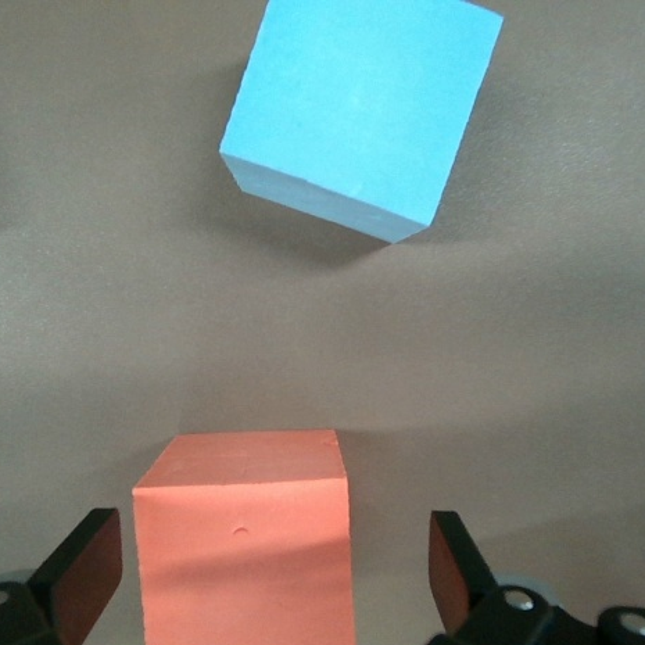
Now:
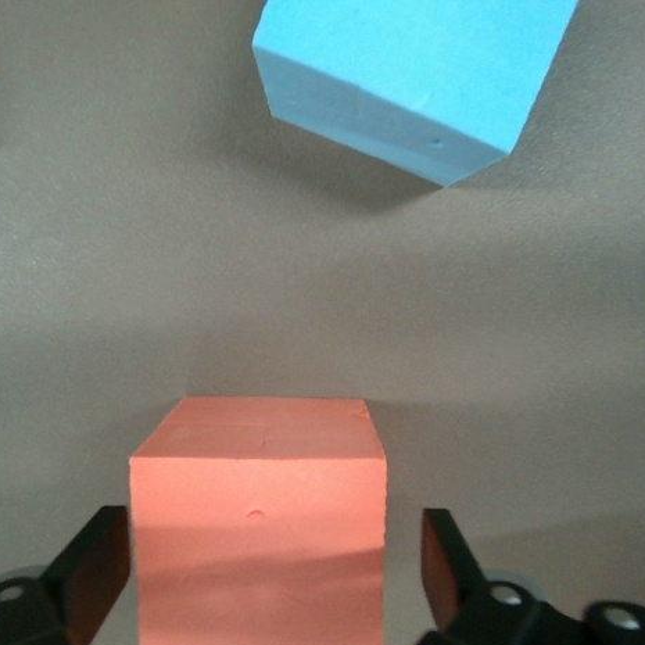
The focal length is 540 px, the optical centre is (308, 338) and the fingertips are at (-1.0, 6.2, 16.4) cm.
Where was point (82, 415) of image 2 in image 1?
[87, 456]
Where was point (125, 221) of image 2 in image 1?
[120, 285]
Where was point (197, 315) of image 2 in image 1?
[186, 363]
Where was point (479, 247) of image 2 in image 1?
[425, 292]
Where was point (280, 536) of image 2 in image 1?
[262, 549]
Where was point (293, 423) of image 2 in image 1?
[271, 453]
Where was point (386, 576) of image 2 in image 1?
[354, 582]
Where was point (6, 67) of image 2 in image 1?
[14, 161]
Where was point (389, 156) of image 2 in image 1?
[341, 221]
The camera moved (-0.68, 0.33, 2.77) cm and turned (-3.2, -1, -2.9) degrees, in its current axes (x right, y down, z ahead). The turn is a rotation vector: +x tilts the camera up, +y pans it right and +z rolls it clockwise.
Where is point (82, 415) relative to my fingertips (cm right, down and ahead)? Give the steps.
Same point in image 1: (87, 456)
Lens distortion: small, but the parallax is too slight for a reliable depth
Estimated depth ≈ 18.8 cm
Right of the camera = (x - centre x) · depth / focal length = (82 - 308) · 18.8 / 540 = -7.9 cm
Down from the camera = (y - centre y) · depth / focal length = (415 - 338) · 18.8 / 540 = 2.7 cm
From the fingertips = (right, down, depth) - fingertips = (-7.9, 2.7, 18.8) - (-1.0, 6.2, 16.4) = (-6.9, -3.5, 2.4) cm
If I closed now, would that point be between the fingertips? no
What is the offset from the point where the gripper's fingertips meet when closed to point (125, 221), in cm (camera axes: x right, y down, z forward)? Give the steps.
Same point in image 1: (120, 285)
Lens distortion: small
With the camera's turn undone = (120, 285) rotated by (3.2, 1, 2.9) degrees = (133, 246)
Shift in y = 246 - 221 = 25 px
Pixels from centre = 246 - 338 = -92 px
Depth = (focal length · move down - pixels from centre · move ahead) / shift = (540 · 0.33 - (-92) · 2.77) / 25 = (178.2 - (-254.84)) / 25 = 433.04 / 25 = 17.3 cm
Right of the camera = (x - centre x) · depth / focal length = (125 - 308) · 17.3 / 540 = -5.9 cm
Down from the camera = (y - centre y) · depth / focal length = (221 - 338) · 17.3 / 540 = -3.7 cm
From the fingertips = (right, down, depth) - fingertips = (-5.9, -3.7, 17.3) - (-1.0, 6.2, 16.4) = (-4.9, -9.9, 0.9) cm
If I closed now, would that point be between the fingertips? no
